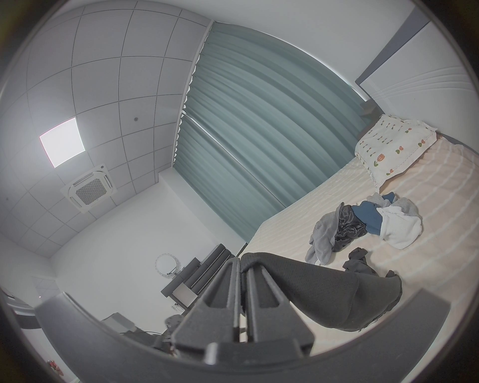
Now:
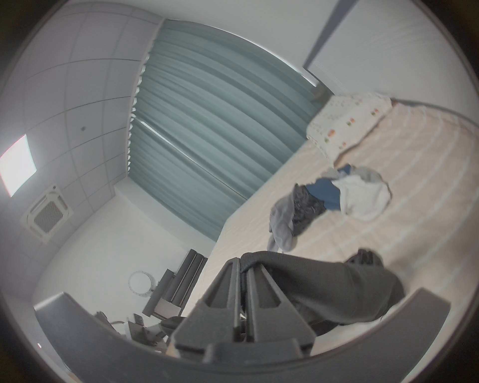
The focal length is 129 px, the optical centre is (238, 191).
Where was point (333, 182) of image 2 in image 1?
[377, 208]
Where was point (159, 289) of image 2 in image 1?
[183, 274]
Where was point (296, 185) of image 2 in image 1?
[342, 203]
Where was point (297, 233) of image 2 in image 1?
[337, 249]
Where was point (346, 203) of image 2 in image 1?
[385, 230]
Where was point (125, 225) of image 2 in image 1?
[163, 211]
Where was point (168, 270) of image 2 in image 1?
[195, 258]
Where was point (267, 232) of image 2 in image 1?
[307, 243]
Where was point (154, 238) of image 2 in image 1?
[188, 227]
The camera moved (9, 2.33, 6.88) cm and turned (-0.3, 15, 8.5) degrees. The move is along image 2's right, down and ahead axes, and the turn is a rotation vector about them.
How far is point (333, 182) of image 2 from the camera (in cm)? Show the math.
Match in image 1: (377, 208)
Lens distortion: too large to triangulate
Depth: about 36.1 cm
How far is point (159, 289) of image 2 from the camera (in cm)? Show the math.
Match in image 1: (183, 274)
Lens distortion: too large to triangulate
Depth: about 178.1 cm
